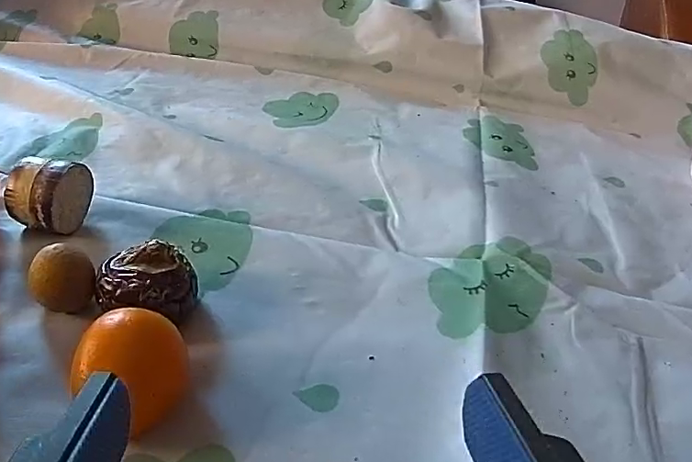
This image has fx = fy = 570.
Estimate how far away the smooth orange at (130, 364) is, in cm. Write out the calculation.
Actual size ≈ 3.4 cm
Opposite edges: (85, 330), (179, 401)
Size in pixels = √((179 − 85)² + (401 − 330)²) = 118 px
Depth = focal length × actual size / size in pixels = 570 × 3.4 / 118 = 16.4 cm
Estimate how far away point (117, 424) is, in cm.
10.5
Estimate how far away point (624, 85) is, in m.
0.35
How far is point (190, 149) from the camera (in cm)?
29.1
